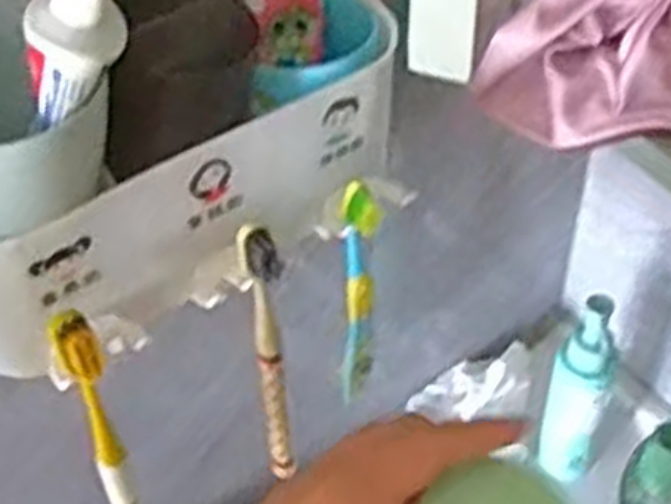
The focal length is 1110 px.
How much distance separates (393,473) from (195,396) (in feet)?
0.883

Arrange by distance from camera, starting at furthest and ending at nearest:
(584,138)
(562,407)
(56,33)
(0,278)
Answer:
1. (562,407)
2. (584,138)
3. (0,278)
4. (56,33)

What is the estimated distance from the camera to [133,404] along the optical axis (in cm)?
60.6

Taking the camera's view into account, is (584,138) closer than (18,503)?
Yes

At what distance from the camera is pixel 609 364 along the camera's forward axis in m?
0.670

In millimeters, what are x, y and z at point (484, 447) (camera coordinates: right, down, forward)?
(53, 70, 395)

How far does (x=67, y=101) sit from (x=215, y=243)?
10.9 cm

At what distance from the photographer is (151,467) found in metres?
0.652

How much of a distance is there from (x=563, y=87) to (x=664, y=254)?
0.794 ft

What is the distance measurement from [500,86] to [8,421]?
29.1 centimetres

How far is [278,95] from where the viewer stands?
0.432 meters

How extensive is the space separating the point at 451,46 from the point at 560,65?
0.253m

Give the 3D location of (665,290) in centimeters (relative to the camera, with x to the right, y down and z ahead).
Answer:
(21.9, 2.5, 72.5)

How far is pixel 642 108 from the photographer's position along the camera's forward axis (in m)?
0.488

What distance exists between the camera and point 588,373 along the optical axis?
671 mm

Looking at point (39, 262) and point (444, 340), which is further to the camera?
point (444, 340)

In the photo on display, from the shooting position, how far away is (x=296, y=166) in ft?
1.477

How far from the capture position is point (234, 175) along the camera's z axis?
430 mm

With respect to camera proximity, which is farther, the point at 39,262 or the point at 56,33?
the point at 39,262

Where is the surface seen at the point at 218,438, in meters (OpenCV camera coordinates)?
(-0.070, 0.112, 0.669)

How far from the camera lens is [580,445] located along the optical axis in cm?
71.8

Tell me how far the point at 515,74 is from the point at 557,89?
0.022 m

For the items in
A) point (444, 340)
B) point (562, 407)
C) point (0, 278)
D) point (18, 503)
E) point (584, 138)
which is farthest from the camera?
point (444, 340)
